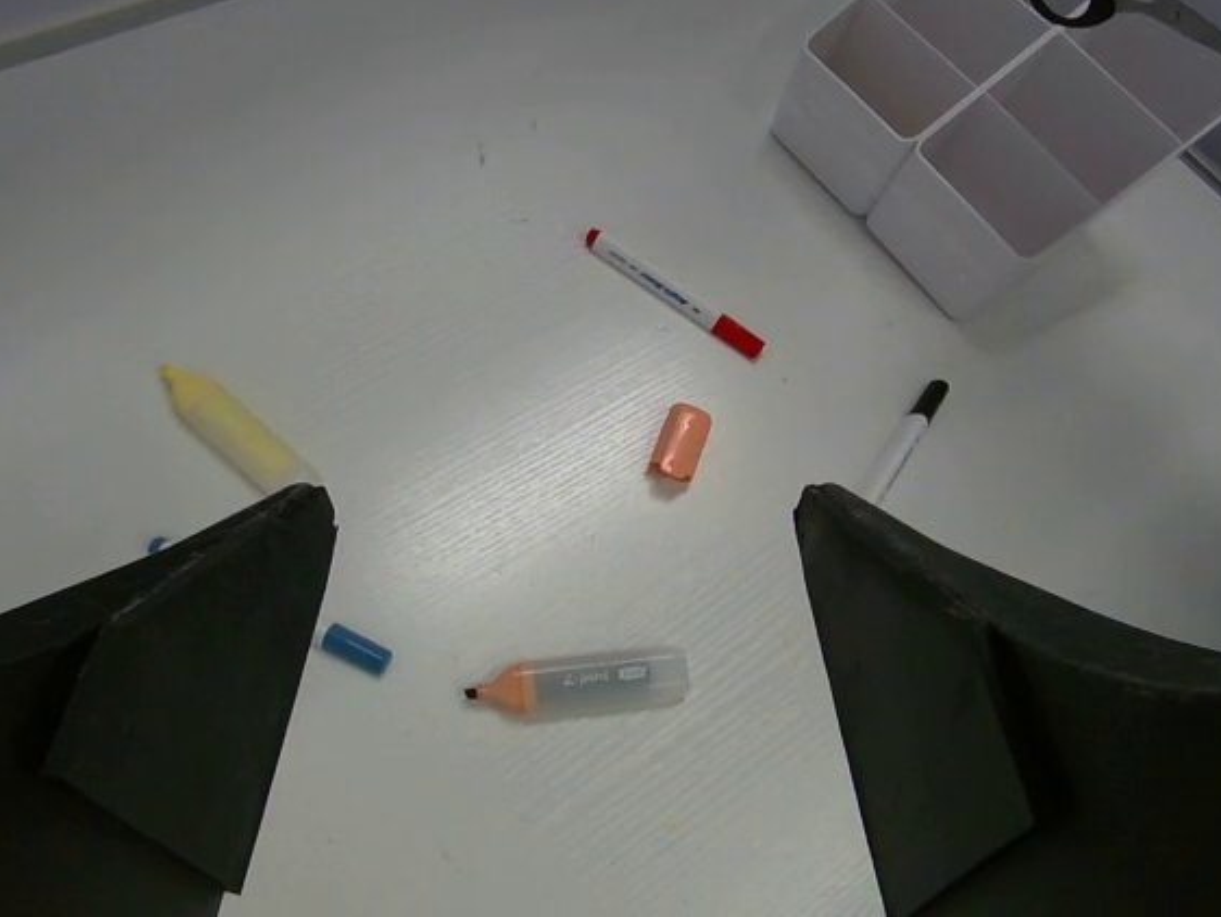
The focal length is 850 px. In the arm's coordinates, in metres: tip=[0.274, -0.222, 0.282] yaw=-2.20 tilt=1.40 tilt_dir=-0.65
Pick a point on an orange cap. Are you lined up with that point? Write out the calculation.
Orange cap: at (683, 437)
Going straight down, the gripper lands at: (499, 728)
Error right in the picture ≈ 0.088 m
Error up in the picture ≈ 0.143 m
Picture right, in the arm's axes = (cos(yaw), sin(yaw)) = (cos(-2.20), sin(-2.20)) = (-0.589, -0.808)
Picture up, in the arm's axes = (-sin(yaw), cos(yaw)) = (0.808, -0.589)
Move = error right × picture right + error up × picture up = 0.088 × (-0.589, -0.808) + 0.143 × (0.808, -0.589) = (0.064, -0.155) m
Target = tip + move = (0.274, -0.222) + (0.064, -0.155) = (0.338, -0.377) m
Length of the move = √(0.064² + (-0.155)²) = 0.168 m
Lined up (within 0.02 m)? 0.168 ≥ 0.02, so no
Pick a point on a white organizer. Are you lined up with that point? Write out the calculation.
White organizer: at (972, 124)
Going straight down, the gripper lands at: (499, 728)
Error right in the picture ≈ 0.253 m
Error up in the picture ≈ 0.324 m
Picture right, in the arm's axes = (cos(yaw), sin(yaw)) = (cos(-2.20), sin(-2.20)) = (-0.589, -0.808)
Picture up, in the arm's axes = (-sin(yaw), cos(yaw)) = (0.808, -0.589)
Move = error right × picture right + error up × picture up = 0.253 × (-0.589, -0.808) + 0.324 × (0.808, -0.589) = (0.113, -0.395) m
Target = tip + move = (0.274, -0.222) + (0.113, -0.395) = (0.387, -0.617) m
Length of the move = √(0.113² + (-0.395)²) = 0.411 m
Lined up (within 0.02 m)? 0.411 ≥ 0.02, so no
